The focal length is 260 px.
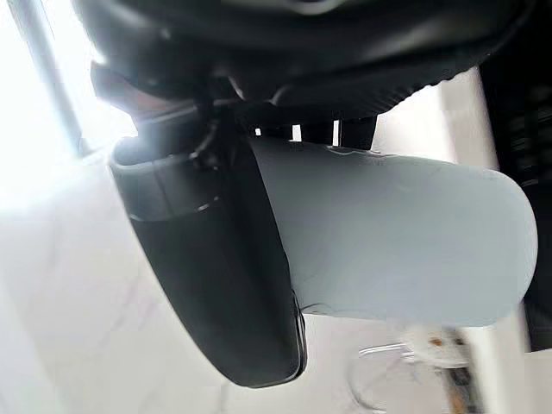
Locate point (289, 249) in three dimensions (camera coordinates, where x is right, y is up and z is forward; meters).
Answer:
(0.005, -0.011, 0.086)

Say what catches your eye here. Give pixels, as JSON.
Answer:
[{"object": "cup", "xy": [397, 246]}]

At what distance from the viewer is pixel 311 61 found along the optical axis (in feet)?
0.16

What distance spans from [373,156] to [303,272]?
0.05 meters

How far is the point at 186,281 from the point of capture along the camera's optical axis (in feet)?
0.22

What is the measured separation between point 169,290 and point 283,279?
0.03 meters

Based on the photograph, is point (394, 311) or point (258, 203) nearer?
point (258, 203)

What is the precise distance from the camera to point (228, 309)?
2.79 inches

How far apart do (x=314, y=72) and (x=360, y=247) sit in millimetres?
58

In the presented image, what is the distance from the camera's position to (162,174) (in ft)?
0.19

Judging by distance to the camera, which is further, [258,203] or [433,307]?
[433,307]

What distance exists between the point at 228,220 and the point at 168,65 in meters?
0.03

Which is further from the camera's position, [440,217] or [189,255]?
[440,217]

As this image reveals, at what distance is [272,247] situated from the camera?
71 millimetres

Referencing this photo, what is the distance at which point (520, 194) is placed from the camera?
3.54 inches

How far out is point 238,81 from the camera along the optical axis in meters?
0.05

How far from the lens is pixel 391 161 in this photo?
0.297 feet

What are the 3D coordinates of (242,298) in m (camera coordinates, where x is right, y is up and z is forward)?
(-0.009, -0.022, 0.070)
